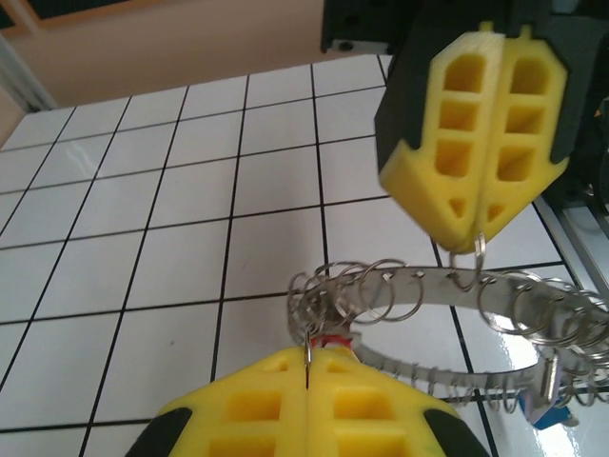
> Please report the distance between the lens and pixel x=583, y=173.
About 35.3 centimeters
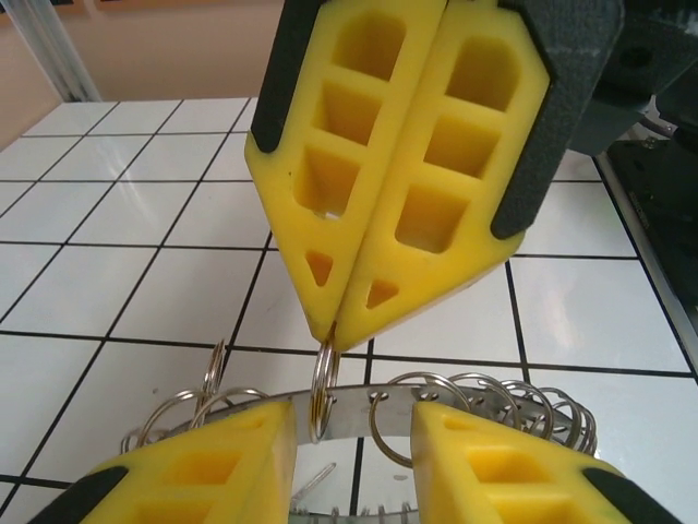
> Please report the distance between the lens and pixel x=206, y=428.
About 7.7 centimeters
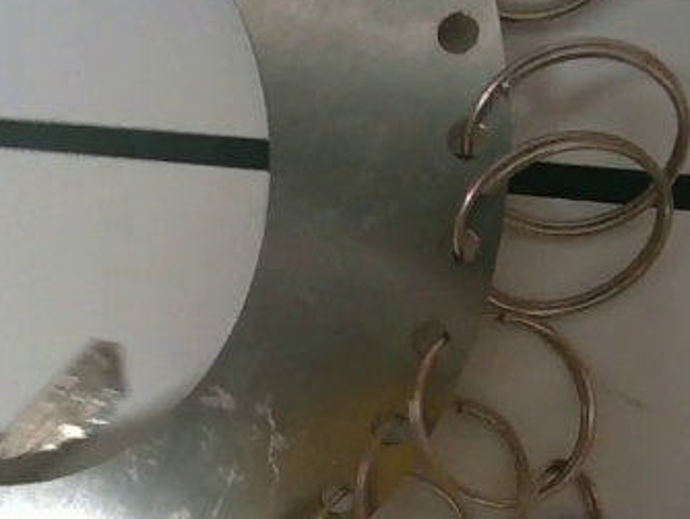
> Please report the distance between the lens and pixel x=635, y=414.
About 10.2 centimeters
